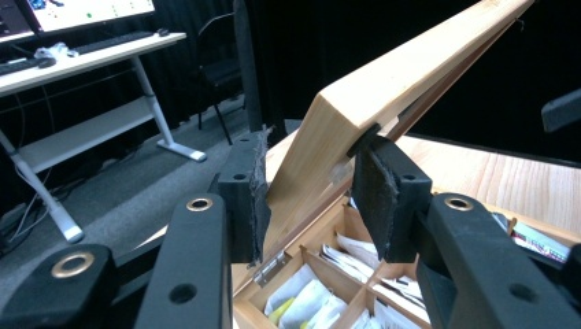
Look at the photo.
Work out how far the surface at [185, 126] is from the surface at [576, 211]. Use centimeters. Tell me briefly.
Around 236.1 cm, point to point.

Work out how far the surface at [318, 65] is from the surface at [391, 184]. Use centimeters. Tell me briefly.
Around 131.9 cm, point to point.

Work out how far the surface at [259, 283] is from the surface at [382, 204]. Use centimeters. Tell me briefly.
Around 19.8 cm, point to point.

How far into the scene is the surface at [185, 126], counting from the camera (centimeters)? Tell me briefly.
237.0 cm, roughly.

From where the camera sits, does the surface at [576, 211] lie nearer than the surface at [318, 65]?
Yes

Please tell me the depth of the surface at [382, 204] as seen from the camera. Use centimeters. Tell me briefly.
8.5 cm.

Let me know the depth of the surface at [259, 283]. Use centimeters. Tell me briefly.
Approximately 25.4 cm.

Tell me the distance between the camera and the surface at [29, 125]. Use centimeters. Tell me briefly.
Somewhere near 159.7 cm.

